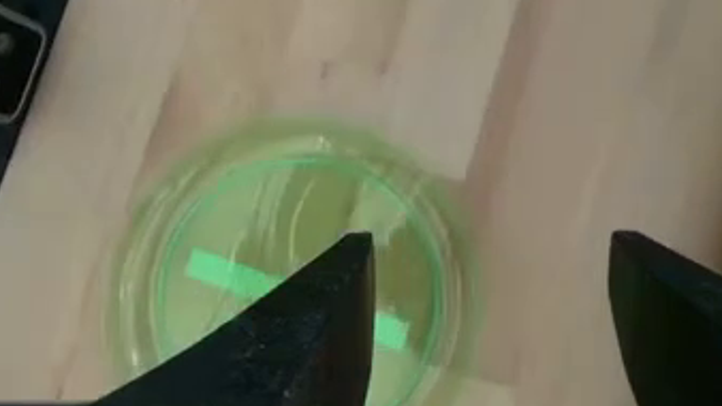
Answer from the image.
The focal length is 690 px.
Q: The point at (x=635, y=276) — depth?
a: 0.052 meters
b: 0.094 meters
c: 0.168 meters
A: b
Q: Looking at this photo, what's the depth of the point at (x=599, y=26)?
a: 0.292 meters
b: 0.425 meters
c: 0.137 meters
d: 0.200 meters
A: a
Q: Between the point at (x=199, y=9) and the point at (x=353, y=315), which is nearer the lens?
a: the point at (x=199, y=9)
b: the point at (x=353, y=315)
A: b
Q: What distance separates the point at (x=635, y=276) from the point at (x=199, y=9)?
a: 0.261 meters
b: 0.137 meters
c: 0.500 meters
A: a
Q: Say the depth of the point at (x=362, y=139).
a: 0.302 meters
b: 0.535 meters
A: a
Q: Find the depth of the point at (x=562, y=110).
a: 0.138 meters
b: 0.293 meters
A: b
